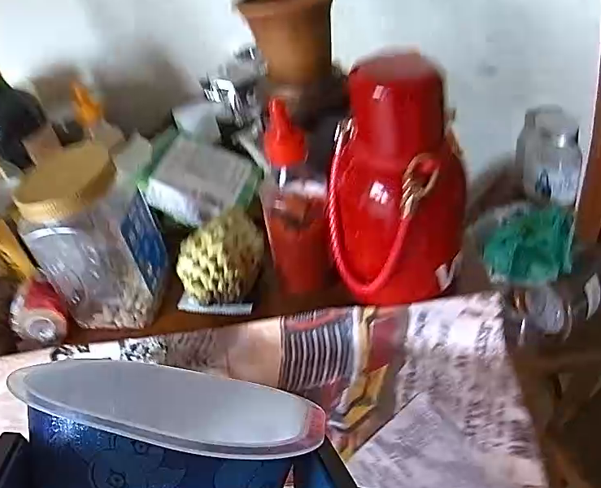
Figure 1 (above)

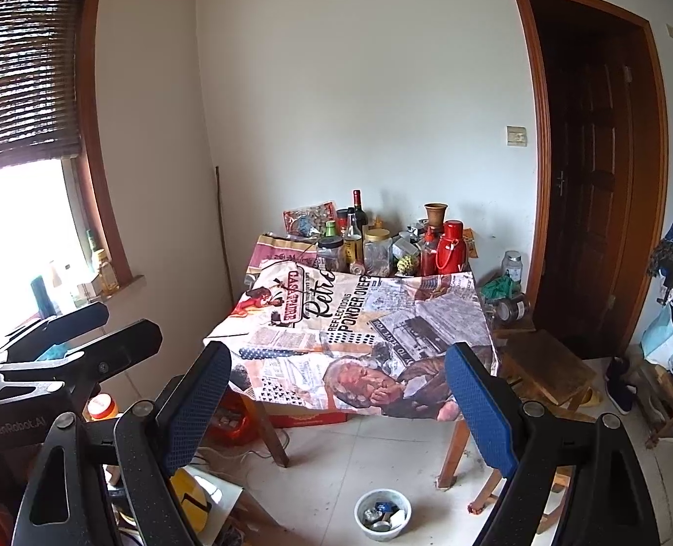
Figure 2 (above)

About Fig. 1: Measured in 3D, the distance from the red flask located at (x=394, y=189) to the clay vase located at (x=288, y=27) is 6.0 inches.
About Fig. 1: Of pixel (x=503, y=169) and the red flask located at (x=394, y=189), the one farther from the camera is pixel (x=503, y=169).
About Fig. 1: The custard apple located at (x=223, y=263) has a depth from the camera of 16.6 inches.
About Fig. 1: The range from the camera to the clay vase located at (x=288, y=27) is 14.6 inches.
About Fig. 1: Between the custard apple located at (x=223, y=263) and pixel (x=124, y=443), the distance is 13.3 inches.
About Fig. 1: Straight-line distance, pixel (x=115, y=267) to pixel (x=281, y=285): 5.9 inches.
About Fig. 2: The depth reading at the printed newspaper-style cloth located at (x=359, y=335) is 30.1 inches.
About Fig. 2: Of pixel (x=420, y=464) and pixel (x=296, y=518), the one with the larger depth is pixel (x=420, y=464).
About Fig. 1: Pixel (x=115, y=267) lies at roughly 16.5 inches from the camera.
